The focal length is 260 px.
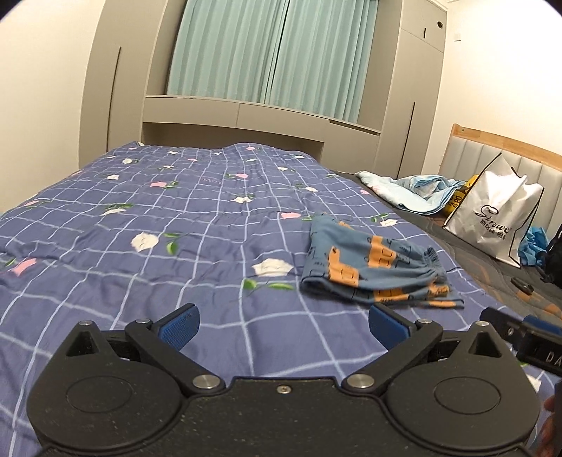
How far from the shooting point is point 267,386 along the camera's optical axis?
0.058 m

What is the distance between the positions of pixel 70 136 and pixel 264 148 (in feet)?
4.699

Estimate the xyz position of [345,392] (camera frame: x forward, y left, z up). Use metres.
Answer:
(0.056, -0.015, -0.037)

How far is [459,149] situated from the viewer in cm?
143.7

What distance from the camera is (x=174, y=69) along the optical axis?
1.734m

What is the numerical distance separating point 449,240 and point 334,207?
1.401ft

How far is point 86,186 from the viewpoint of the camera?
19.91 inches

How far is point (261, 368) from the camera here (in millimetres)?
187

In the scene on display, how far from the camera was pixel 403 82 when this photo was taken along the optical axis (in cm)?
173.7

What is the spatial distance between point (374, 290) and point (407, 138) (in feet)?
7.059

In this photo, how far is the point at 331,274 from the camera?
293 mm

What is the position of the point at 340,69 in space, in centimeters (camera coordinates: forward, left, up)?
(201.1, -51.8, 158.9)

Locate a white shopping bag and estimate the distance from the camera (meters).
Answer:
(495, 219), 0.632 meters

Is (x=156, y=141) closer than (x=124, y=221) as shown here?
No

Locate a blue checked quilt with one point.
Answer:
[158, 225]

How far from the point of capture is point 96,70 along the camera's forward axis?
1215mm

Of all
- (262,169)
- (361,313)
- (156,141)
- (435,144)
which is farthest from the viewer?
(435,144)

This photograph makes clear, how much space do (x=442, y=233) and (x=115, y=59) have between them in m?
2.193

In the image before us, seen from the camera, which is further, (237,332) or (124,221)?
(124,221)
